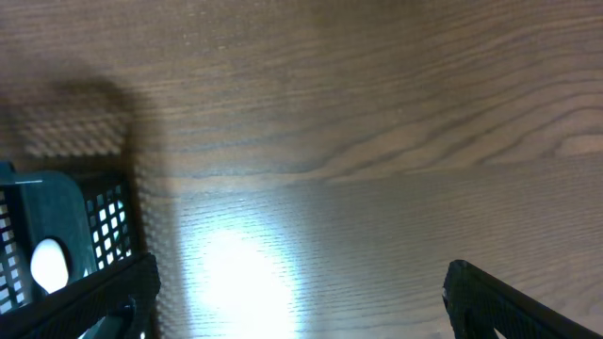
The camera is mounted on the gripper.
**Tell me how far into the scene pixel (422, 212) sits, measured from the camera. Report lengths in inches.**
It's 11.9 in away.

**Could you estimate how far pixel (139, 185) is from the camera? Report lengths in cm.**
Pixel (139, 185) sits about 29.2 cm away.

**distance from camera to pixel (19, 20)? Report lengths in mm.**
Pixel (19, 20) sits about 262 mm away.

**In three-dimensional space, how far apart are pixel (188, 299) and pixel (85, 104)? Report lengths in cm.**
Roughly 21.5 cm in a straight line.

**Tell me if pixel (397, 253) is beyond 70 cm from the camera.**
No.

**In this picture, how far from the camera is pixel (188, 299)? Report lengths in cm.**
31.7 cm or so.

